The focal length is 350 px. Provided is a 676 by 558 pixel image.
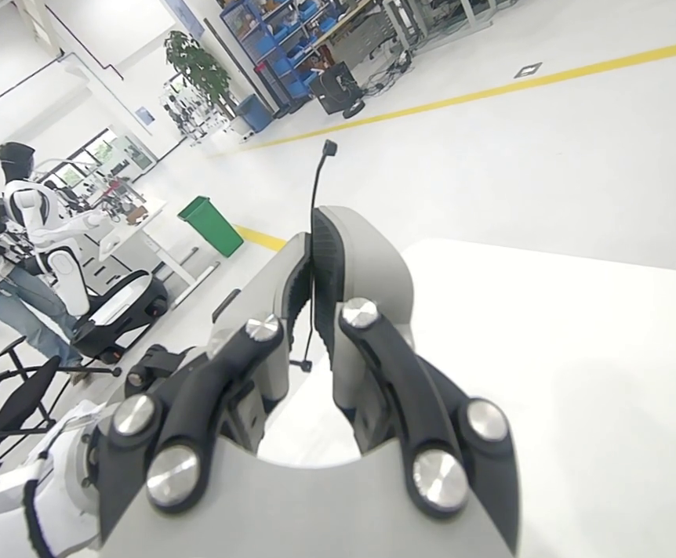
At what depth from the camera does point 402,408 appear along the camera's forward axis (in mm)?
75

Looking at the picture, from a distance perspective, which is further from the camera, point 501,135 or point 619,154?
point 501,135

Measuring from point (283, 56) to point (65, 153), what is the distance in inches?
168.14

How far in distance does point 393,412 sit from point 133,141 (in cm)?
735.1

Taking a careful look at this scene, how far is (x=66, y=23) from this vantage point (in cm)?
504.9

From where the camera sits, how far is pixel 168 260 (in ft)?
8.42

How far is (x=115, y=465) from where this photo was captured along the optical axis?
0.220 feet

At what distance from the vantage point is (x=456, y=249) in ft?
1.67

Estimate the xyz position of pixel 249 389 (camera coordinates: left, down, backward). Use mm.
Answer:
(21, 25, -85)

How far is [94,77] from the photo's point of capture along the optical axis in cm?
542.9

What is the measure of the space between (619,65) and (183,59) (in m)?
5.14

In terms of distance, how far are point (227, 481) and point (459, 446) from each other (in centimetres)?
4.4

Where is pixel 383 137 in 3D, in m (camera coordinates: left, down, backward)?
(-0.337, -1.098, -2.581)

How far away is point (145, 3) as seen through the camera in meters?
5.33

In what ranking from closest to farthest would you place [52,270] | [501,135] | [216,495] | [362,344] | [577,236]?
[216,495]
[362,344]
[577,236]
[501,135]
[52,270]

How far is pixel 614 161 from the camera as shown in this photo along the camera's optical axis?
4.366ft

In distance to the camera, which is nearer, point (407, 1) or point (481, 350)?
point (481, 350)
